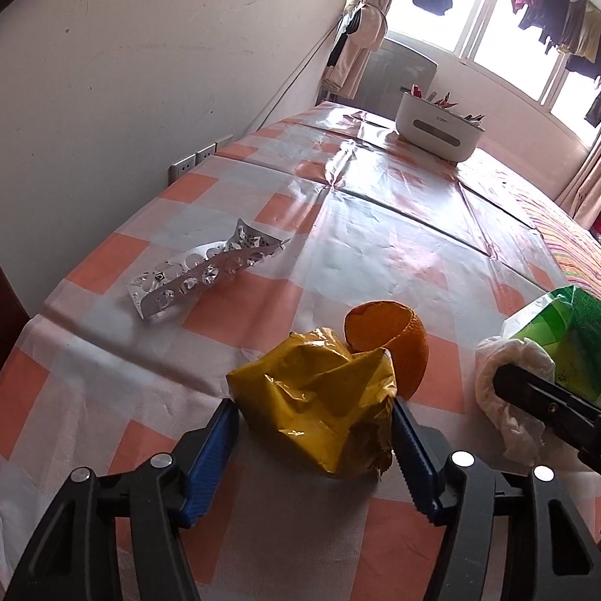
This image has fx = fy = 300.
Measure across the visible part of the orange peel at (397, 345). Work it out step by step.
Real size ≈ 4.9 cm
Edges: (356, 306), (425, 371)
Size in the image = √((425 − 356)² + (371 − 306)²) = 95 px
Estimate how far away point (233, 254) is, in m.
0.158
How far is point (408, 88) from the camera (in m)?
1.332
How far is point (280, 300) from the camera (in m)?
0.172
